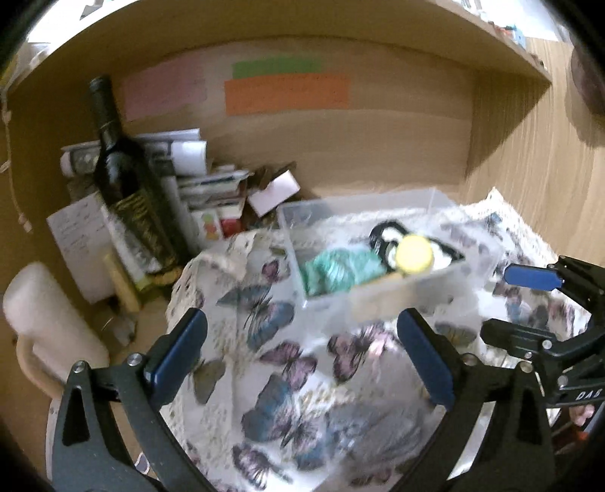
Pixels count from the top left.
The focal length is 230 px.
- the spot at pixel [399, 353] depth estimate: 20 centimetres.
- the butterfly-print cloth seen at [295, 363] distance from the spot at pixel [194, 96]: 39 centimetres.
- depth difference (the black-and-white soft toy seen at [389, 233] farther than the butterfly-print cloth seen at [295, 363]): 10 centimetres.
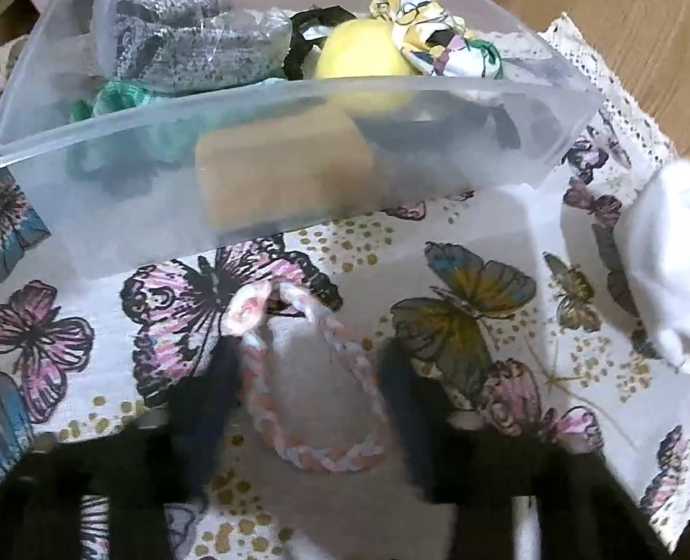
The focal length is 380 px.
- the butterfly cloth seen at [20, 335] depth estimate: 10 centimetres.
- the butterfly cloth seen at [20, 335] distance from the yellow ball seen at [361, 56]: 18 centimetres.
